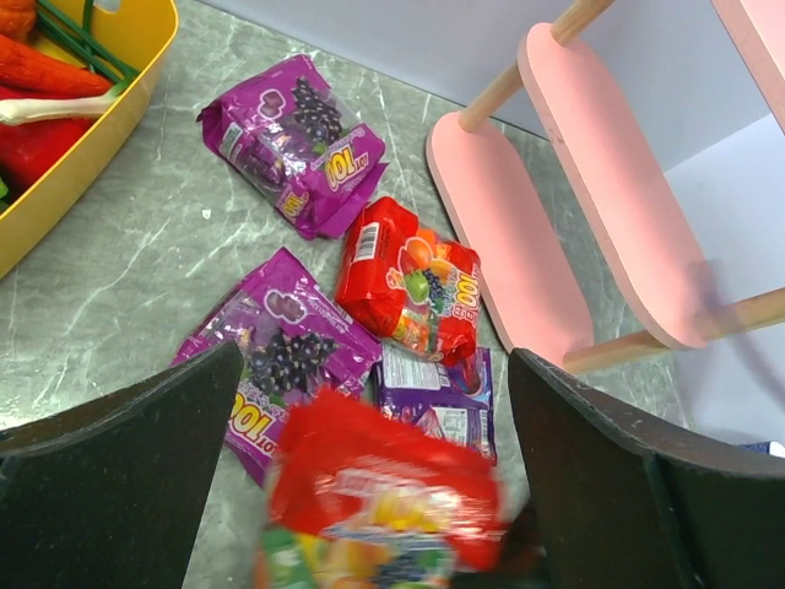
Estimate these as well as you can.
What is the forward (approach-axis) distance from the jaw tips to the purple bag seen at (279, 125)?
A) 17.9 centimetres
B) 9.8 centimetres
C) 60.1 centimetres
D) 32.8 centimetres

D)

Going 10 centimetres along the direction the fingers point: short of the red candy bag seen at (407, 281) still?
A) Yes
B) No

A)

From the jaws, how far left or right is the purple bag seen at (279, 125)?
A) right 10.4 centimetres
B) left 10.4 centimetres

B)

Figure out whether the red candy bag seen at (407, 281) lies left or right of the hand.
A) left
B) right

B)

